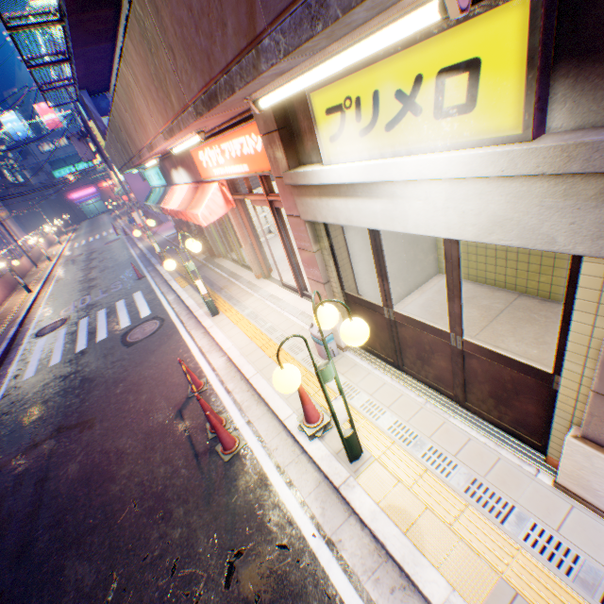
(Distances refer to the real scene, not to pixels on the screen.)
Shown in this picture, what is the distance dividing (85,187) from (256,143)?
74.9 m

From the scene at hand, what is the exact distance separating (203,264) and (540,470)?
1228 centimetres

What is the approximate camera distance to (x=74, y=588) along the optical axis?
12.6 ft

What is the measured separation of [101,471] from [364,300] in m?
5.45

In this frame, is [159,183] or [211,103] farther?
[159,183]

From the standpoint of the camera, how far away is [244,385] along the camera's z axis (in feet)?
19.9

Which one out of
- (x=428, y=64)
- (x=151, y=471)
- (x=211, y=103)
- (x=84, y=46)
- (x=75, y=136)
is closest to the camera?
(x=428, y=64)

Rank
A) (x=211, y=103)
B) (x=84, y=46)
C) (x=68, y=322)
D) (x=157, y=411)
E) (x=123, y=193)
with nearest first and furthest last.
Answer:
(x=211, y=103) < (x=157, y=411) < (x=84, y=46) < (x=68, y=322) < (x=123, y=193)

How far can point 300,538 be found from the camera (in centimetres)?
357

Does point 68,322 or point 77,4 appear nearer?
point 77,4

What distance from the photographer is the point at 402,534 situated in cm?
314

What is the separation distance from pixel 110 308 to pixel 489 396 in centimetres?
1344

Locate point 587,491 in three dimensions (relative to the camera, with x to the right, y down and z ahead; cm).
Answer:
(264, 175, 280)

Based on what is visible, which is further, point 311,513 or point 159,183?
point 159,183

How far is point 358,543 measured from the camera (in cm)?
335

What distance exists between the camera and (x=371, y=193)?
10.2 ft

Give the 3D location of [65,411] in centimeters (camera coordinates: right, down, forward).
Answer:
(-561, 261, 717)

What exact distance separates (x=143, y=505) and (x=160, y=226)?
24.8 meters

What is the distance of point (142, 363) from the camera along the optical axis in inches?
314

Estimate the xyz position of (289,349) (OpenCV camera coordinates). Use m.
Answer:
(-0.26, 0.99, 6.28)

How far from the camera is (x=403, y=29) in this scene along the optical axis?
5.52ft

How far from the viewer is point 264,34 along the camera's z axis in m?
1.93

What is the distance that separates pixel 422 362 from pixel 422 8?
3778 mm
